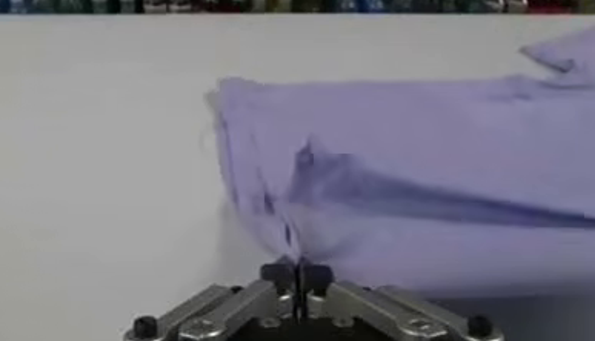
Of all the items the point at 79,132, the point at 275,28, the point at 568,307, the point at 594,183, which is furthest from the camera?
the point at 275,28

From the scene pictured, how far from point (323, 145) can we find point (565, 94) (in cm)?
24.6

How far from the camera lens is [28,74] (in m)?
0.464

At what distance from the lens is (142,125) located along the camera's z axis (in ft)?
1.341

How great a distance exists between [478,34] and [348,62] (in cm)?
19.1

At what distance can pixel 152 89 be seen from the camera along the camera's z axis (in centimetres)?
45.6

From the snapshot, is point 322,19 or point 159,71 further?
point 322,19

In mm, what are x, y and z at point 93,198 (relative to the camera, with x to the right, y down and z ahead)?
(-139, 19, 335)

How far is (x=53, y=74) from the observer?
18.40 inches

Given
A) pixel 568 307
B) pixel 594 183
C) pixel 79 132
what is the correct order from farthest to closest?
pixel 79 132 > pixel 594 183 > pixel 568 307

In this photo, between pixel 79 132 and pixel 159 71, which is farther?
pixel 159 71

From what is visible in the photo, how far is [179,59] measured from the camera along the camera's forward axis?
0.508m

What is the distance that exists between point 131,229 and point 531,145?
0.307 metres

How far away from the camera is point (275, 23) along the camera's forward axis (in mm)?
598

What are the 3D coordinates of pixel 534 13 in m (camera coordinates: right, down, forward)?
(0.710, -0.475, 1.548)

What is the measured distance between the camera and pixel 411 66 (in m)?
0.527

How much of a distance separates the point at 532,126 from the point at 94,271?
35.5cm

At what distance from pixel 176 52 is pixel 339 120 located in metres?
0.203

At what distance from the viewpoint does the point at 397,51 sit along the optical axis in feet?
1.828

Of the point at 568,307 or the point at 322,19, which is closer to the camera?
the point at 568,307

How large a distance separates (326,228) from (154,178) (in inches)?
5.19

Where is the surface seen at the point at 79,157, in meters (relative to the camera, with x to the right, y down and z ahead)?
(-0.164, -0.010, 0.369)

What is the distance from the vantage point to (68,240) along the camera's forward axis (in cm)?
30.3
